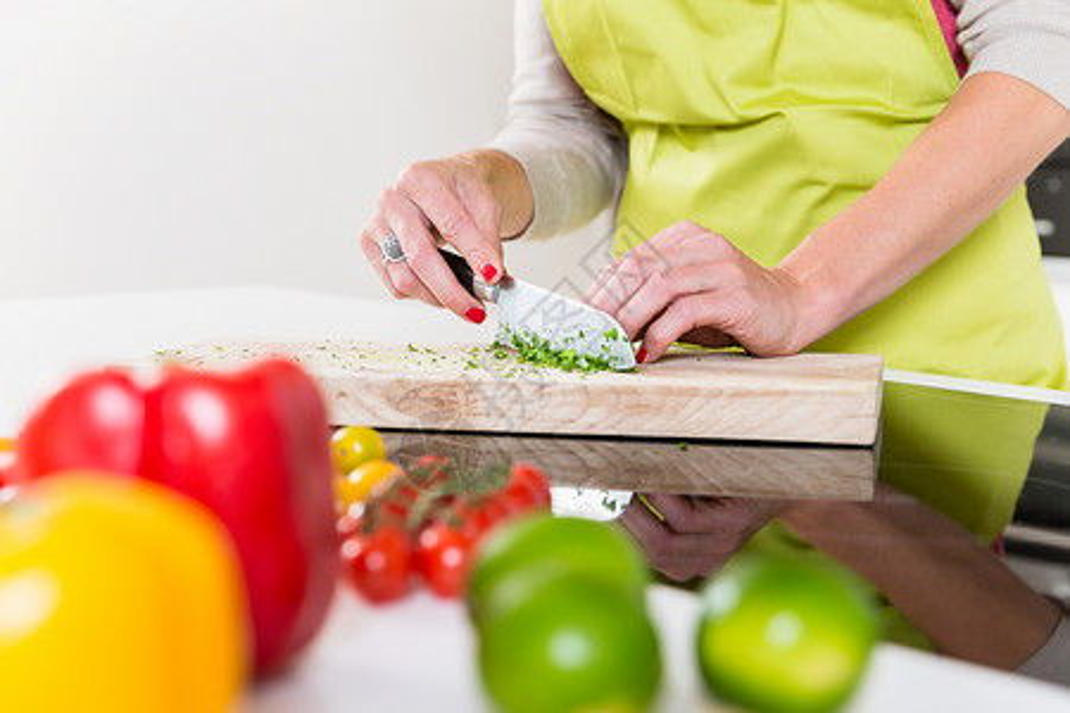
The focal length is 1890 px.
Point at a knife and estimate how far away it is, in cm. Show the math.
Pixel: (548, 317)
Endpoints: (441, 253), (633, 355)
Apparent size = √((633 - 441)² + (355 - 253)²) = 217 px
Actual size ≈ 13.1 cm
Depth = focal length × actual size / apparent size = 1890 × 13.1 / 217 = 114.1 cm
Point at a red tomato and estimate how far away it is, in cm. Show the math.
Pixel: (379, 564)
Endpoints: (369, 533), (391, 600)
Apparent size = √((391 - 369)² + (600 - 533)²) = 71 px
Actual size ≈ 2.6 cm
Depth = focal length × actual size / apparent size = 1890 × 2.6 / 71 = 69.2 cm
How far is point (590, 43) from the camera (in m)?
1.35
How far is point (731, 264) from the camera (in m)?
1.14
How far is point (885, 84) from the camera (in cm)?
124.3
